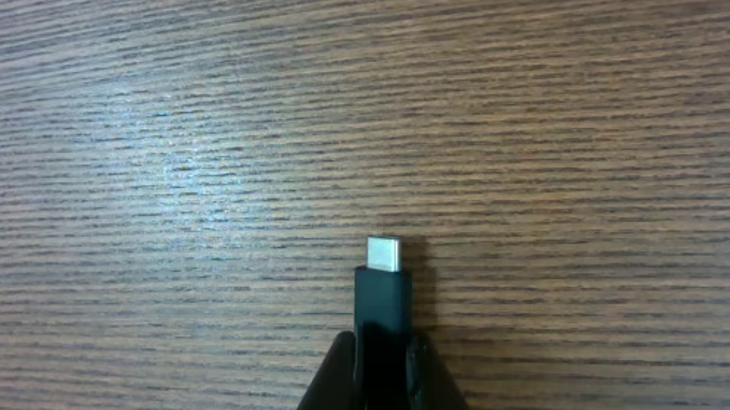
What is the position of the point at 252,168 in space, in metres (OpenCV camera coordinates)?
(-0.026, -0.008, 0.110)

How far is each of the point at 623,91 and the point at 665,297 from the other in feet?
0.13

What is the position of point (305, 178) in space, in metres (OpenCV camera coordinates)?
(-0.013, -0.006, 0.107)

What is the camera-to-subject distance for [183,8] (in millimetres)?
115

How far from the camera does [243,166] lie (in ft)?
0.36

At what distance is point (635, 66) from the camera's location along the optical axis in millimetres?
90

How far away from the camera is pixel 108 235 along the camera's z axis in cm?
12.0

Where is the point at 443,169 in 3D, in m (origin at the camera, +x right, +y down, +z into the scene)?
(0.017, -0.007, 0.099)

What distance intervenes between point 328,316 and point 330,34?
0.06 meters

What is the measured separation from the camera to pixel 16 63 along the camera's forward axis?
0.417 feet

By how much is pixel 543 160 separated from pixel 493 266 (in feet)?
0.08

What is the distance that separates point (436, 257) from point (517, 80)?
4.0 centimetres

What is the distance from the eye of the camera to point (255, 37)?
4.33 inches

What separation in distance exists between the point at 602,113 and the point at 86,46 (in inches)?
4.87

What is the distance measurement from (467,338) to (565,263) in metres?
0.03

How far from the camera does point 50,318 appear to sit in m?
0.12

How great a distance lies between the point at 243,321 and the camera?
111mm

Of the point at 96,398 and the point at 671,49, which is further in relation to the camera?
the point at 96,398

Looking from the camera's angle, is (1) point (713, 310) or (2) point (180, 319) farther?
(2) point (180, 319)

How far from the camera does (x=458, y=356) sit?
98 mm

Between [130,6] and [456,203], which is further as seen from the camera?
[130,6]
